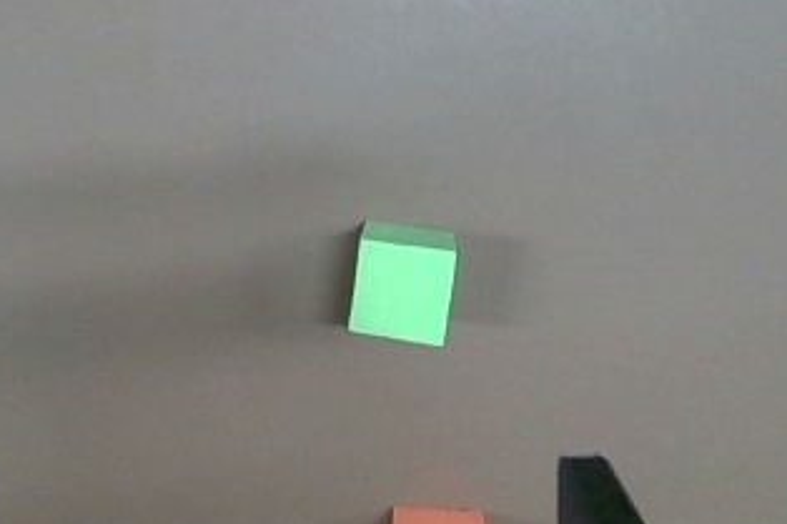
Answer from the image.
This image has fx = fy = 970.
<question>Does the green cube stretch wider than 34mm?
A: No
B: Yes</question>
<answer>B</answer>
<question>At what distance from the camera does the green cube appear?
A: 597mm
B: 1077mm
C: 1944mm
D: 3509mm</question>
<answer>A</answer>
